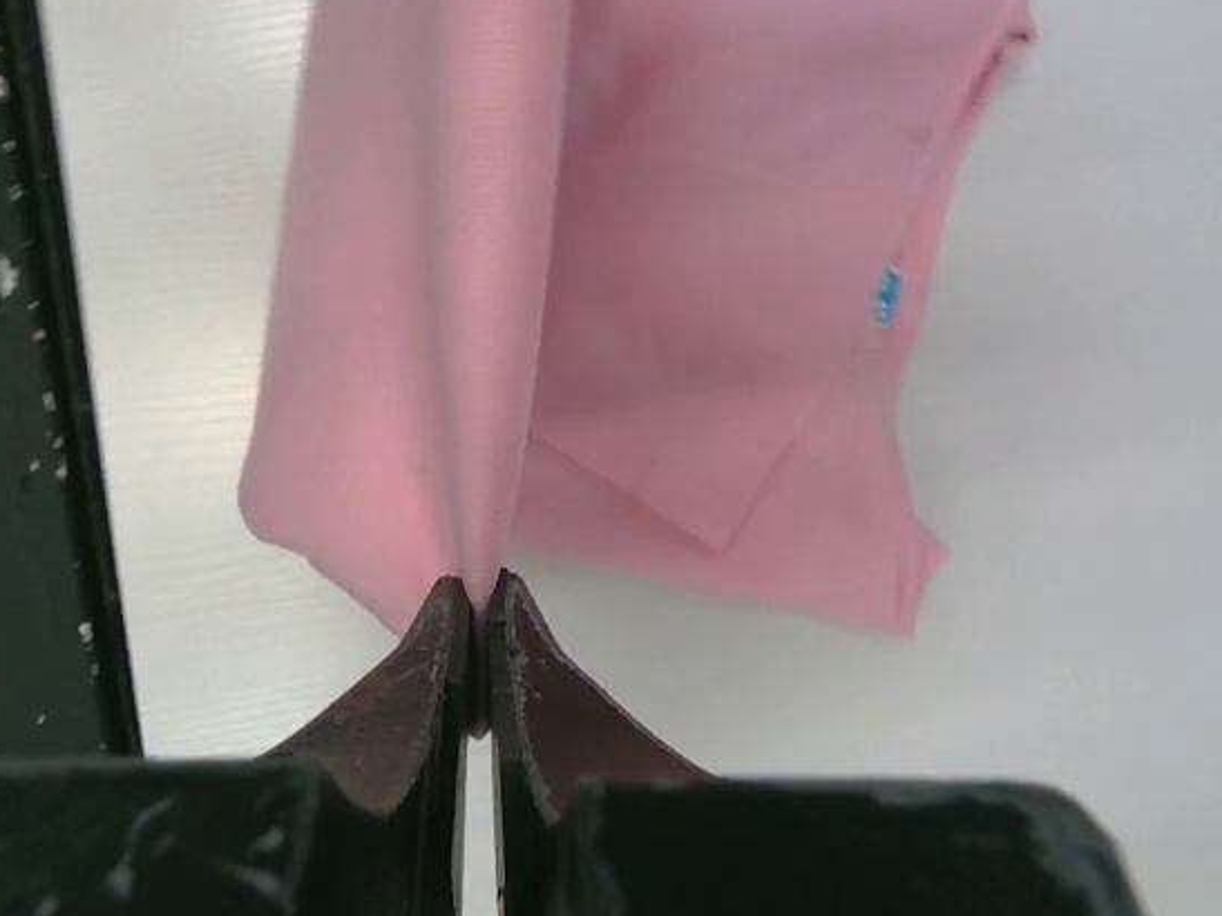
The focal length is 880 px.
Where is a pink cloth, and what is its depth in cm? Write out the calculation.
Location: (613, 179)
Opposite edges: (285, 232), (916, 329)
Size in pixels = √((916 - 285)² + (329 - 232)²) = 638 px
True size ≈ 21.6 cm
Distance from the camera = focal length × true size / size in pixels = 880 × 21.6 / 638 = 29.8 cm
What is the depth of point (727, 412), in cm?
29.5
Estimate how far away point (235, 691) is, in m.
0.295
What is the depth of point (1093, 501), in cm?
30.4
